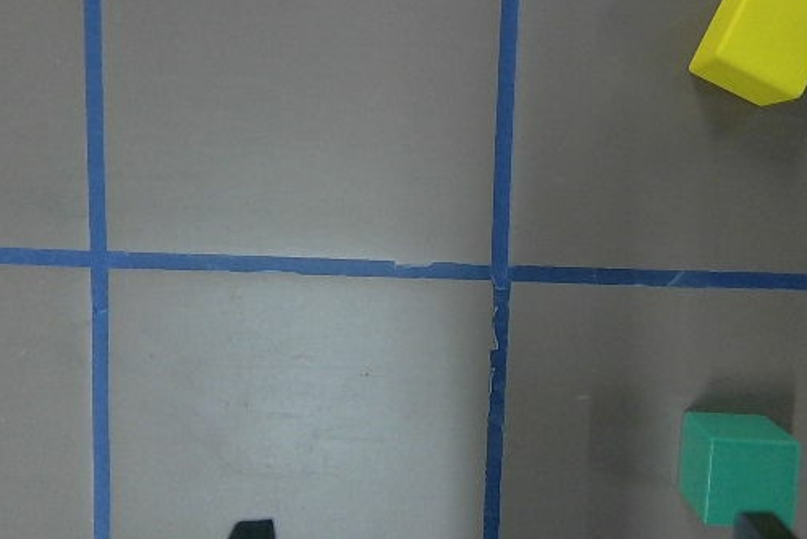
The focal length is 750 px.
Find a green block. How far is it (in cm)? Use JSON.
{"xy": [739, 466], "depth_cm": 40.3}
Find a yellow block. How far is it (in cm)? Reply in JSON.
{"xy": [764, 36], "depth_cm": 38.0}
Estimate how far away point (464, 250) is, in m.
0.44
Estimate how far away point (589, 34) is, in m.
0.43
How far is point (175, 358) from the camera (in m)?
0.45
